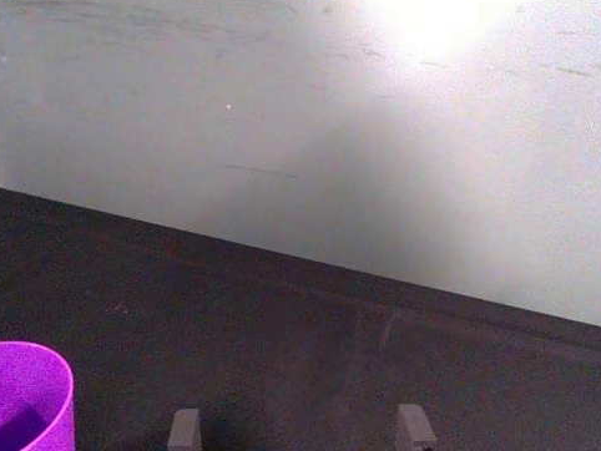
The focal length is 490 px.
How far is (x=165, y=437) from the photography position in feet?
0.859

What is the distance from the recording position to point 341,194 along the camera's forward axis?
0.727 meters

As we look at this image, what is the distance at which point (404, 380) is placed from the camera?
316 millimetres

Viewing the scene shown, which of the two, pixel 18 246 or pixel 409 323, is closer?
pixel 409 323

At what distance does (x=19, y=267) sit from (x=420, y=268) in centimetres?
54.6

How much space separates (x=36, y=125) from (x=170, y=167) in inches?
10.42

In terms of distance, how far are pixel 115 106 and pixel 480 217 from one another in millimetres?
572

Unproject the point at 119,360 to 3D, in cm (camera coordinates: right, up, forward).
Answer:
(-11.8, -8.8, 30.7)

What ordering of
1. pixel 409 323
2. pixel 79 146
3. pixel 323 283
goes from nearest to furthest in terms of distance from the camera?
pixel 409 323 → pixel 323 283 → pixel 79 146

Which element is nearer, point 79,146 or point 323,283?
point 323,283

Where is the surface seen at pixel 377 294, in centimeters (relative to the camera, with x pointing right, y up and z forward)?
(6.0, -5.5, 39.1)

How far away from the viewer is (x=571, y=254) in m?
0.674

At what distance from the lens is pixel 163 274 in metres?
0.388

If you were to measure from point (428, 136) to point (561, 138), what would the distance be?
154mm

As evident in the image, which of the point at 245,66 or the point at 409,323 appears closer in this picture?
the point at 409,323

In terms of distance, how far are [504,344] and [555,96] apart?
37.1cm

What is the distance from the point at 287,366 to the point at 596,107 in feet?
1.634

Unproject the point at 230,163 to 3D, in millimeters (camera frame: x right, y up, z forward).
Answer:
(-109, 94, 752)

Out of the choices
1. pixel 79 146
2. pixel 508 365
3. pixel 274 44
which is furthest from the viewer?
pixel 79 146

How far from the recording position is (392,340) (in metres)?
0.346

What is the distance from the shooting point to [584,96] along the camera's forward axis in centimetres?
58.9

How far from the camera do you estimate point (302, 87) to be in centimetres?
67.2

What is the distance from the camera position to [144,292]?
36.7 centimetres
